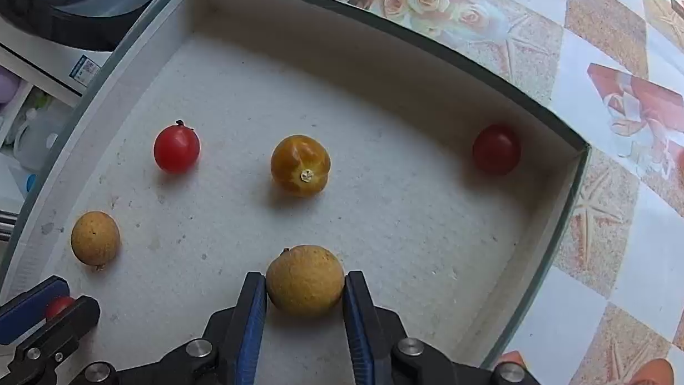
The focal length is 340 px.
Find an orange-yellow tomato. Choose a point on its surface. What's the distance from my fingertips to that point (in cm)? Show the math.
Where the fingertips would meet: at (305, 292), depth ≈ 12.9 cm
Orange-yellow tomato: at (300, 160), depth ≈ 12.3 cm
Ahead = object depth - fingertip depth = 12.3 - 12.9 = -0.6 cm
Right of the fingertips ≈ -0.2 cm
Down from the fingertips ≈ -5.0 cm
Straight-line distance = √(ahead² + right² + down²) = √((-0.6)² + (-0.2)² + (-5.0)²) = 5.0 cm
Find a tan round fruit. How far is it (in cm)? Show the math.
Pixel: (306, 280)
Edges: (266, 281), (343, 281)
Size in the image = 343 - 266 = 77 px
Actual size ≈ 2.7 cm
Depth = focal length · actual size / size in the image = 340 · 2.7 / 77 = 11.9 cm
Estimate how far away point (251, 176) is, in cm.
14.8
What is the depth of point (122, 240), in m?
0.157
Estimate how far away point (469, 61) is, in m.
0.106
